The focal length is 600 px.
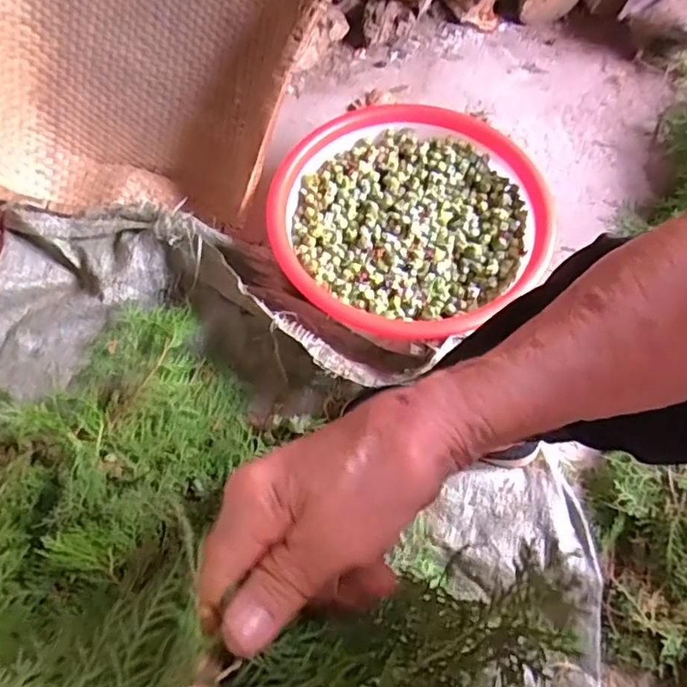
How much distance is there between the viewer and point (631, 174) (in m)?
0.909

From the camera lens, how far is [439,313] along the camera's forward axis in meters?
0.736

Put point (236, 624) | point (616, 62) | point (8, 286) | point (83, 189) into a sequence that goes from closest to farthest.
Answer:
point (236, 624)
point (8, 286)
point (83, 189)
point (616, 62)

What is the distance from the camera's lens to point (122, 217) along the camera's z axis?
80.8cm

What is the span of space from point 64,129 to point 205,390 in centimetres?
44.9

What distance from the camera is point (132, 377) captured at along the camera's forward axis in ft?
2.489

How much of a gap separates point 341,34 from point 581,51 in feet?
1.463

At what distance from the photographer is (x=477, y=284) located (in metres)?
0.751

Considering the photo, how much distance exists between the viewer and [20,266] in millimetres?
789

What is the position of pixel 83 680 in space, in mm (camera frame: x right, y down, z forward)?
(-95, 123, 237)

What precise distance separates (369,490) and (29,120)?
0.848m

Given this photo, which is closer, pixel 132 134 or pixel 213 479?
pixel 213 479

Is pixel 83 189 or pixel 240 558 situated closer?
pixel 240 558

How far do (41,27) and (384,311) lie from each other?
0.592 meters

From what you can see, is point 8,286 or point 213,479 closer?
point 213,479

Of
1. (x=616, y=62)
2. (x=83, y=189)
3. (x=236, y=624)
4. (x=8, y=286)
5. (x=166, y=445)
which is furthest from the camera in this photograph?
(x=616, y=62)

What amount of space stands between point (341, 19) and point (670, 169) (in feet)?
1.890

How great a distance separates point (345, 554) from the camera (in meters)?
0.223

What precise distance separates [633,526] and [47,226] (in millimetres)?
805

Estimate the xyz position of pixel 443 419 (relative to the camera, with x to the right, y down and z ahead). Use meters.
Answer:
(0.040, 0.029, 0.237)

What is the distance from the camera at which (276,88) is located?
0.746 meters

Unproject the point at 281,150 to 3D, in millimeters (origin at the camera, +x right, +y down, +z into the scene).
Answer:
(-98, -312, 952)

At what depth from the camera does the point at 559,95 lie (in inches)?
38.88
